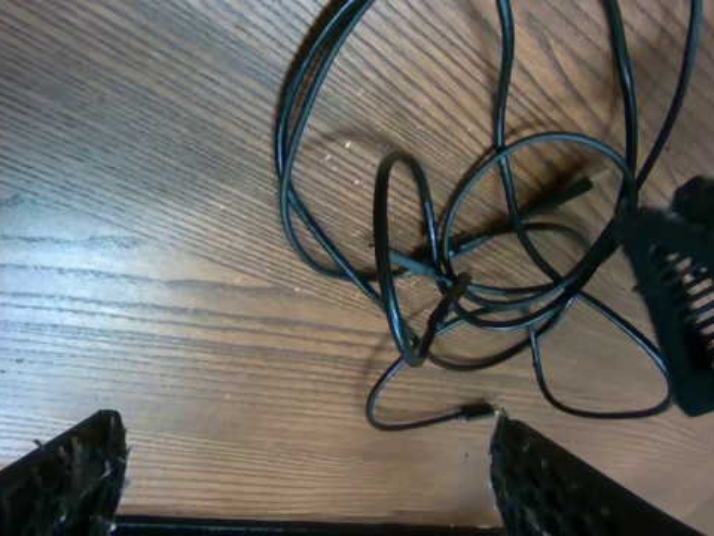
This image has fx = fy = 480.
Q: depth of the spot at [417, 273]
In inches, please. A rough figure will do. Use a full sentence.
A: The spot at [417, 273] lies at roughly 11 inches from the camera.
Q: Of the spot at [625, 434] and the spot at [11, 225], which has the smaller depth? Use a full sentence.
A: Comparing the spot at [625, 434] and the spot at [11, 225], the smaller distance from the camera belongs to the spot at [11, 225].
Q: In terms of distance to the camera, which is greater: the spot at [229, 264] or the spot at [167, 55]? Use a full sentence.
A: Of the spot at [229, 264] and the spot at [167, 55], the one sitting further away is the spot at [229, 264].
